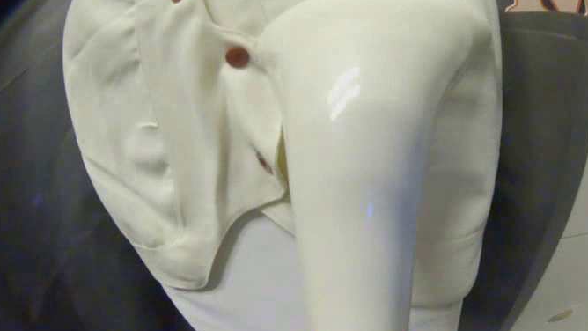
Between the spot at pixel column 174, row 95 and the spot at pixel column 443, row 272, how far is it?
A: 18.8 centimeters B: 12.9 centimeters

A

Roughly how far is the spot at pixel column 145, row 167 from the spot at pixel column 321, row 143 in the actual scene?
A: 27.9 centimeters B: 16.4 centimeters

B

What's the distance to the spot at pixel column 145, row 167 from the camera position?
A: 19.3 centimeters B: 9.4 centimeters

A

